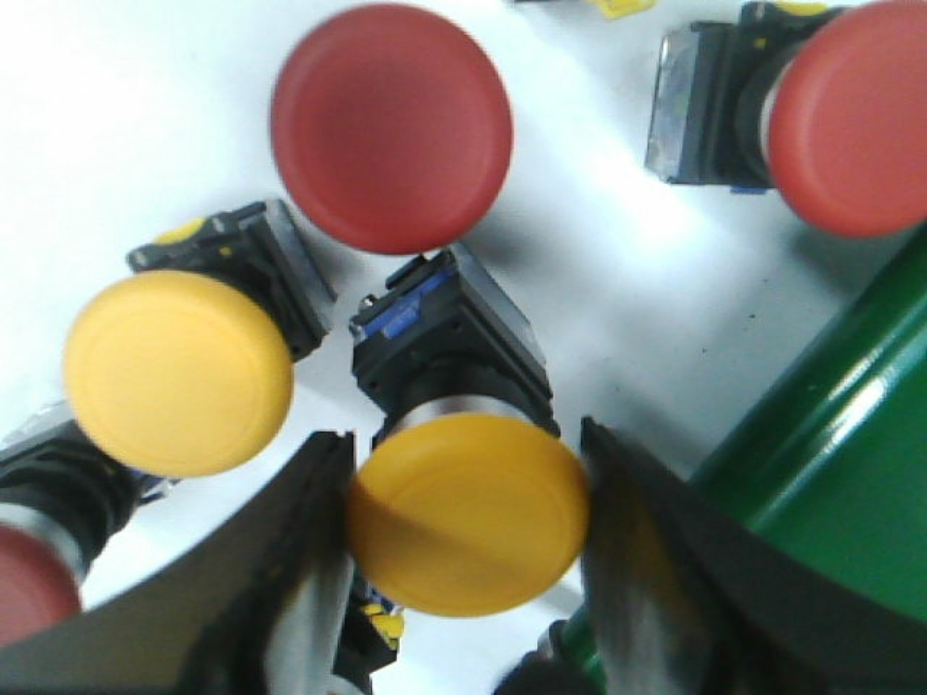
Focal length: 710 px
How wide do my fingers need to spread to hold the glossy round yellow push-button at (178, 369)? about 3.7 centimeters
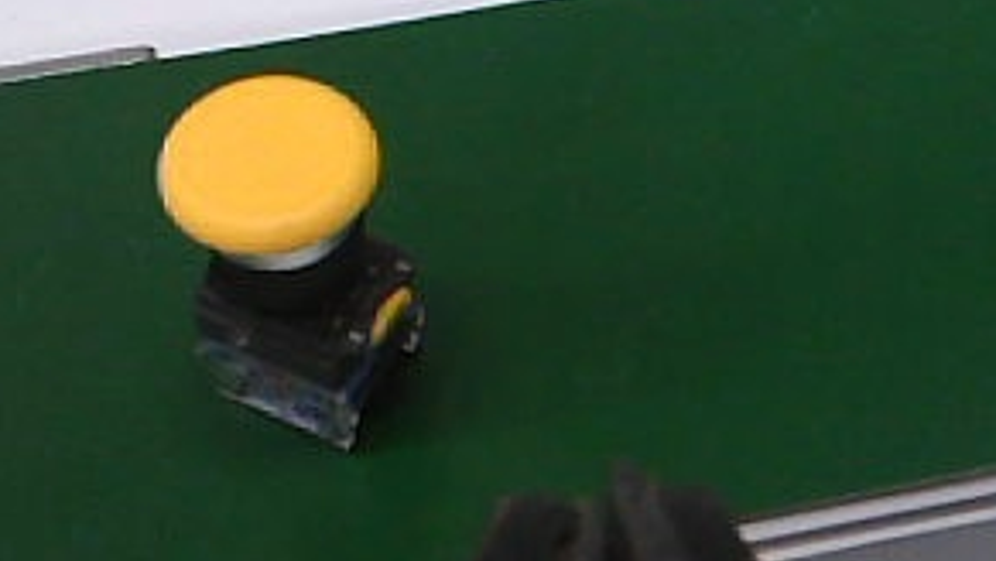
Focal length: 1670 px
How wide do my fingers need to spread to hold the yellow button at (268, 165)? about 3.8 centimeters
